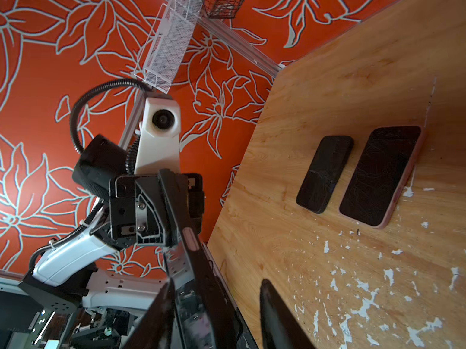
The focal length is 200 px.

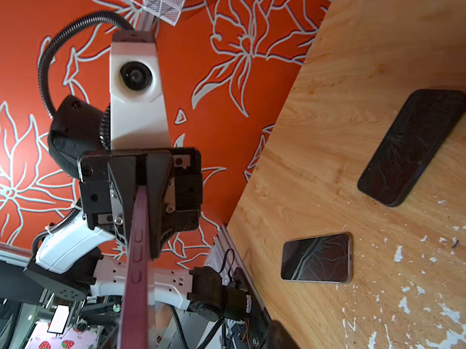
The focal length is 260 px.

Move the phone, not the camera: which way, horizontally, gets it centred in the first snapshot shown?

left

